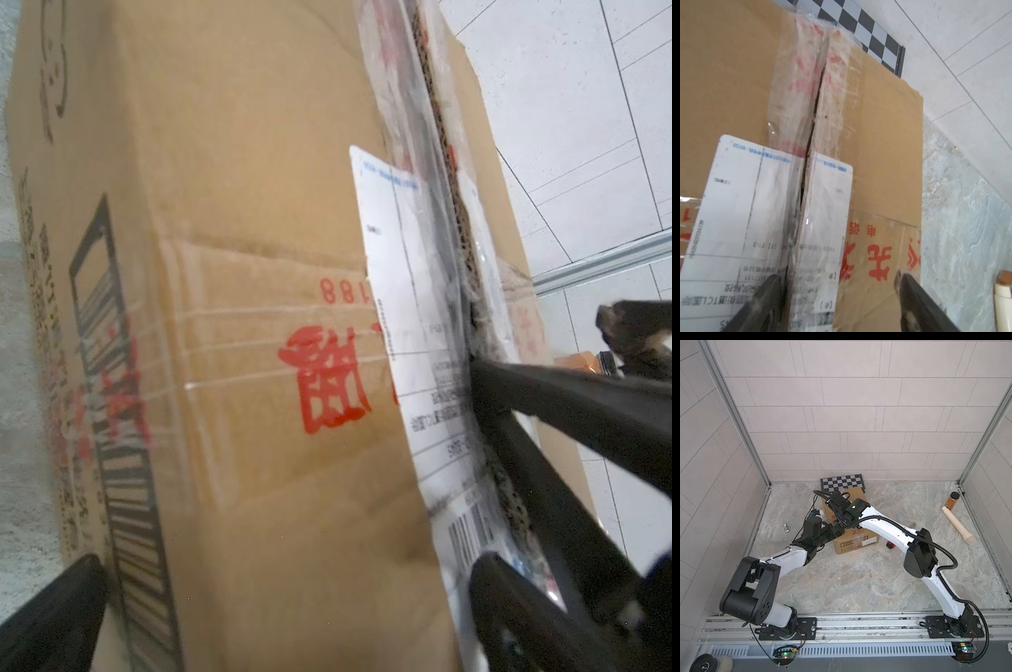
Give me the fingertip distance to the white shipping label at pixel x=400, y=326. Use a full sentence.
The white shipping label at pixel x=400, y=326 is located 0.065 metres from the end effector's fingertips.
